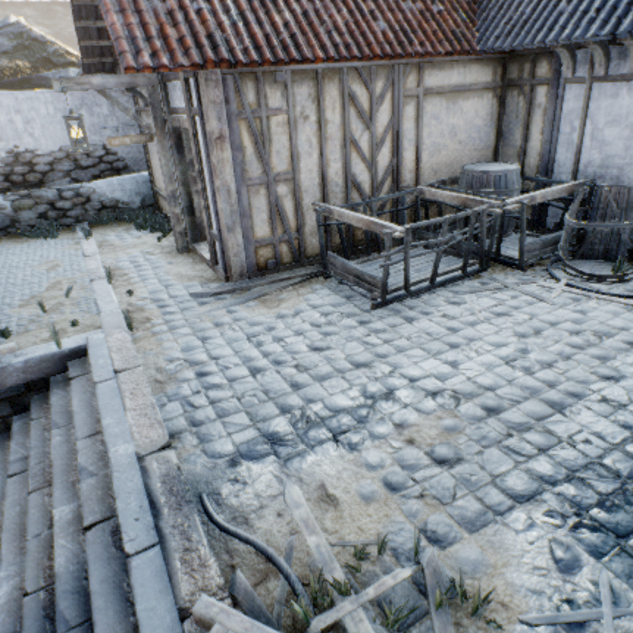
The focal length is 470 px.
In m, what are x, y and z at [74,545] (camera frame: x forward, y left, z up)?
(3.57, 1.81, -1.71)

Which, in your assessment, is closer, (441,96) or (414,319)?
(414,319)

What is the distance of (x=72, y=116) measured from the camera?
22.3ft

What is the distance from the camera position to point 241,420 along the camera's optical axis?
4.20 m

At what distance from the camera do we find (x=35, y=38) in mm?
22864

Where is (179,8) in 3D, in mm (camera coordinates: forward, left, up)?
(5763, 1720, 3898)

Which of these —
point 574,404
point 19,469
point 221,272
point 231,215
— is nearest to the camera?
point 574,404

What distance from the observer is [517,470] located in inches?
138

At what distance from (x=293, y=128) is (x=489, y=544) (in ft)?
18.1

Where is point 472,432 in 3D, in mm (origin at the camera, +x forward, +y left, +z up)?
(3881, -1270, -938)

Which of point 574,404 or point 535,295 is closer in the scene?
point 574,404

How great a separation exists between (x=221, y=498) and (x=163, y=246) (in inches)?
262

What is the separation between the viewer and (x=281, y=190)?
6747 millimetres

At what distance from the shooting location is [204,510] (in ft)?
10.8

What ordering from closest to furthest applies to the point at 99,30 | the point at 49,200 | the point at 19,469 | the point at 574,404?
the point at 574,404, the point at 19,469, the point at 99,30, the point at 49,200

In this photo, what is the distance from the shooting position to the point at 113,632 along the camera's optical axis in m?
2.81

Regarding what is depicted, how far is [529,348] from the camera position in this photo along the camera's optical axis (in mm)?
4948

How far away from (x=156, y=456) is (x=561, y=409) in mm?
3397

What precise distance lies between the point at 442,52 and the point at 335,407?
583cm

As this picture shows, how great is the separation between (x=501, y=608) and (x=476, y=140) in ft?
24.4

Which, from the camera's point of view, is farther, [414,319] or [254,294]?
[254,294]

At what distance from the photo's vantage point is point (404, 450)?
375 centimetres

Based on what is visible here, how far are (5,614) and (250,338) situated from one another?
317cm
